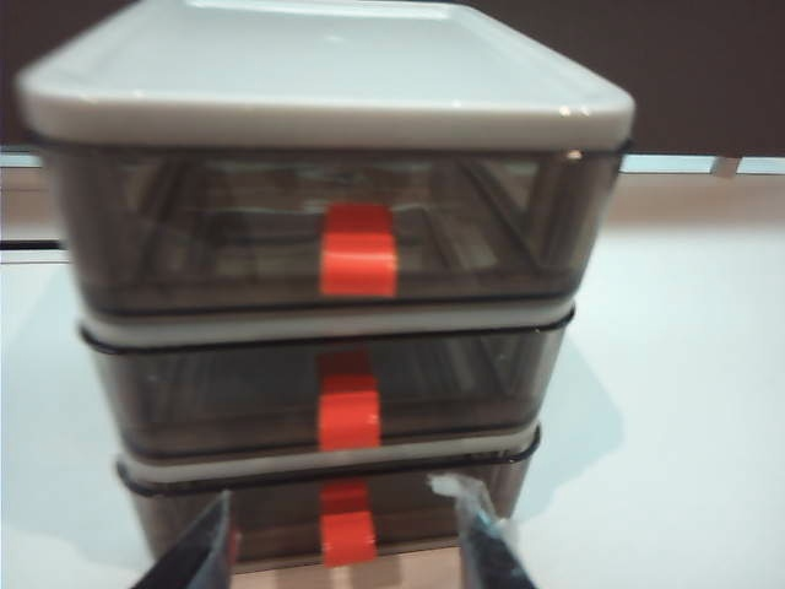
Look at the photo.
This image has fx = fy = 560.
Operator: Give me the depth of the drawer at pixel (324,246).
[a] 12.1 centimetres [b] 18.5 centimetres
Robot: [a]
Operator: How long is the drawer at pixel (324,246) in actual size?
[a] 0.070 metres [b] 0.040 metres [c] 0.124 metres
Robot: [c]
